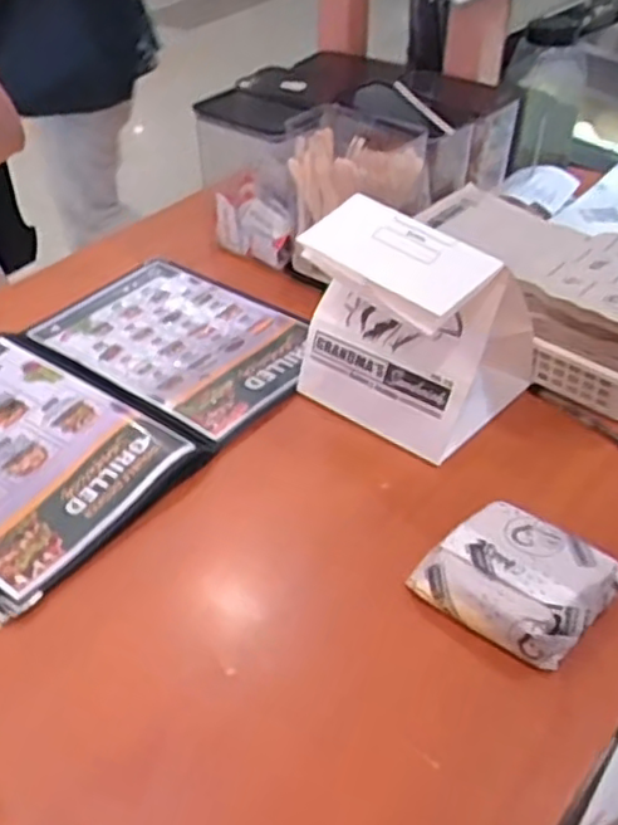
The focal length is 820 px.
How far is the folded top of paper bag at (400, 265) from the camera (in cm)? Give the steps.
Opposite edges: (320, 219), (468, 301)
Physical size ≈ 14.3 cm
Apparent size = √((468 - 320)² + (301 - 219)²) = 169 px
Distance from the camera = focal length · physical size / apparent size = 820 · 14.3 / 169 = 69.4 cm
